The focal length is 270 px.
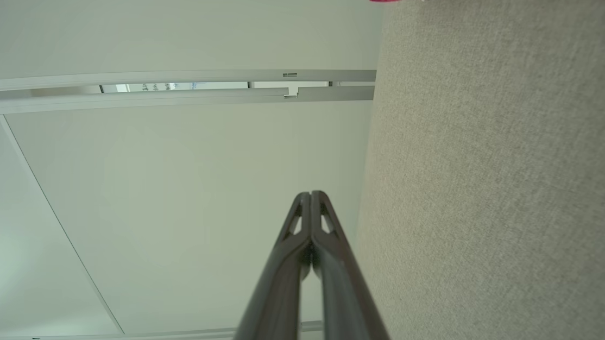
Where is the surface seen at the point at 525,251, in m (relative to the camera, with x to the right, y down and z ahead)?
(0.121, 0.045, 0.140)

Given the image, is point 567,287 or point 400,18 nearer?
point 567,287

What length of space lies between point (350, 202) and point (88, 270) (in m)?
0.980

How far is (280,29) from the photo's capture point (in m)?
0.639

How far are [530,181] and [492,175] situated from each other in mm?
25

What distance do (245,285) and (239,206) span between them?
0.379 metres

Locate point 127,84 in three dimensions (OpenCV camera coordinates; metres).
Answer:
(-0.434, -0.213, 0.658)

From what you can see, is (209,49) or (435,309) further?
(209,49)

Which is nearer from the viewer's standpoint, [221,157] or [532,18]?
[532,18]

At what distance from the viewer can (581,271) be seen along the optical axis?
0.369ft

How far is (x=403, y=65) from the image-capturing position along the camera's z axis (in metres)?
0.284

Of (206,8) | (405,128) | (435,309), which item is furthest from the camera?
(206,8)

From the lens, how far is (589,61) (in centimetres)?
10.8

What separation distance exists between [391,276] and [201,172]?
63.4cm

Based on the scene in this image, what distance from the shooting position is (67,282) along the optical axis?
0.961m

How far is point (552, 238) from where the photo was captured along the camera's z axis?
0.414ft

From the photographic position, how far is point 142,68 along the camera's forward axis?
0.650 meters

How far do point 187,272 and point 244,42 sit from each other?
81.7 centimetres

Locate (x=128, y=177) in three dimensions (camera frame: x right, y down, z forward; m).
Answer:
(-0.515, 0.024, 0.779)

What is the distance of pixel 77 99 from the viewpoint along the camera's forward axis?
665mm

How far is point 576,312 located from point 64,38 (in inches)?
36.20

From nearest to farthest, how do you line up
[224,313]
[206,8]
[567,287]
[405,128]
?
1. [567,287]
2. [405,128]
3. [206,8]
4. [224,313]

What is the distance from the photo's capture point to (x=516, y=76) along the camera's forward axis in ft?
0.471
